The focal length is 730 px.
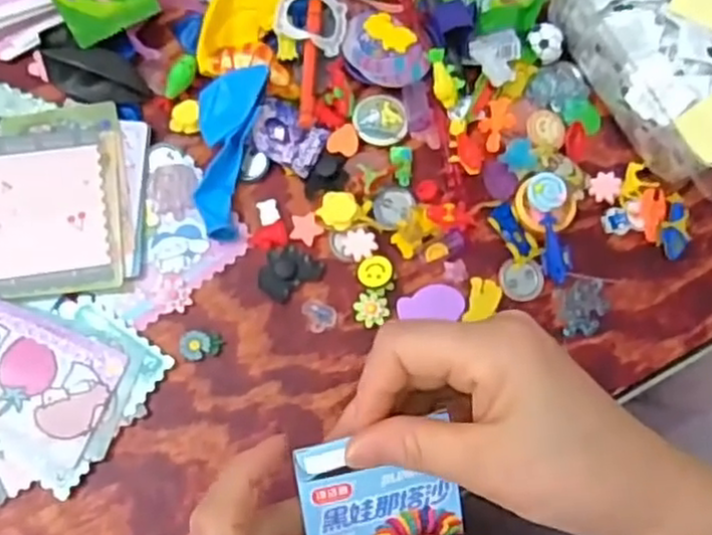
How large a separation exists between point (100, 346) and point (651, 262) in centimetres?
30.2

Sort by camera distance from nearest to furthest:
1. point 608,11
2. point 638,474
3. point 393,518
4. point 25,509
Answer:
1. point 638,474
2. point 393,518
3. point 25,509
4. point 608,11

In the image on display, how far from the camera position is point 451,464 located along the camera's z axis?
0.266m

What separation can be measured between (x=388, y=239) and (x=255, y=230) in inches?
2.87

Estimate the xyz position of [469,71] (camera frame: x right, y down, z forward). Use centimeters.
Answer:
(6.5, -11.1, 42.3)

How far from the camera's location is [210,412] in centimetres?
38.0

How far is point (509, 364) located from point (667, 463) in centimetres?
6.9

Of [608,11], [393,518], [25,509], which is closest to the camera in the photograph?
[393,518]

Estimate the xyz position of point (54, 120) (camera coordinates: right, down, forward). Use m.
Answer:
(-0.166, -0.080, 0.407)

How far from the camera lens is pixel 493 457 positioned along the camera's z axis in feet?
0.856

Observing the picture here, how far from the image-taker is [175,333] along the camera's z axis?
1.273ft

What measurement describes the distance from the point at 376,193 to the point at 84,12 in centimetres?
18.5

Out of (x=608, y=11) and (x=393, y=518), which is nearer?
(x=393, y=518)

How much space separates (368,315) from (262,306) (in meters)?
0.057

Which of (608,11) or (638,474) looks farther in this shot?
(608,11)

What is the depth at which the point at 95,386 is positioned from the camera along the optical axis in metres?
0.374

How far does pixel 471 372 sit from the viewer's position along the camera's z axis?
26.2 cm

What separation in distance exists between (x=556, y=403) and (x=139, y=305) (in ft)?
0.767

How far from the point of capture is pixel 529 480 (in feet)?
0.844

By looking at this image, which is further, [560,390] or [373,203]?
[373,203]

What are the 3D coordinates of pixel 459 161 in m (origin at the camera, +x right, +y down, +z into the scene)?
(0.058, -0.058, 0.408)

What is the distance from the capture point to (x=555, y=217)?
1.302 ft

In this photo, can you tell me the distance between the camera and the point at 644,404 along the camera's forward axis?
0.498 metres
